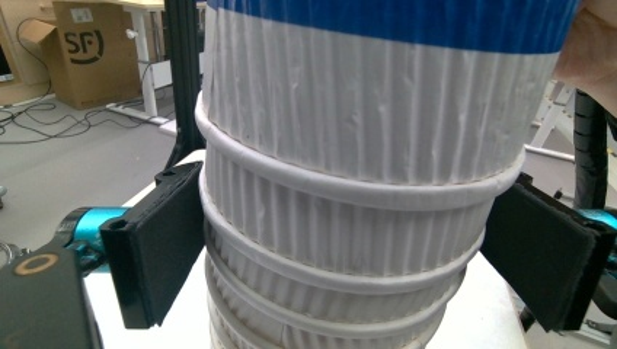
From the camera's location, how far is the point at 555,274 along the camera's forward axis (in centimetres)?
7.1

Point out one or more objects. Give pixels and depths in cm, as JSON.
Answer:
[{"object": "cardboard box", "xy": [85, 55], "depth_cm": 200.8}]

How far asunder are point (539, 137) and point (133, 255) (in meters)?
3.052

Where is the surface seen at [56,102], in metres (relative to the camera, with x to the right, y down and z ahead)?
(-1.749, -0.499, 2.168)

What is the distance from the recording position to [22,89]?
81.78 inches

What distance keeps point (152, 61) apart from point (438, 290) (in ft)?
7.278

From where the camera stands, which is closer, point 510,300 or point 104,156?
point 510,300

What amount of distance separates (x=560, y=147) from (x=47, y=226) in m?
3.386

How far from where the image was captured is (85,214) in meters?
0.076

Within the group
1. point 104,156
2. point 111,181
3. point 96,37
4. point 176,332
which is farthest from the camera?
point 96,37

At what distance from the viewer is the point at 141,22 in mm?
1799

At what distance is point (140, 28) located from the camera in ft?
5.926

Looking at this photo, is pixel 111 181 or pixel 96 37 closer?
pixel 111 181

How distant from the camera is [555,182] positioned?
2087mm

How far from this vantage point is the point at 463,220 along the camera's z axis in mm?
58

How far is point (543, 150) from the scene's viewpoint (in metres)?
2.462

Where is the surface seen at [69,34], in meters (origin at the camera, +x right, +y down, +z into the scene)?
(-1.451, -0.850, 1.897)
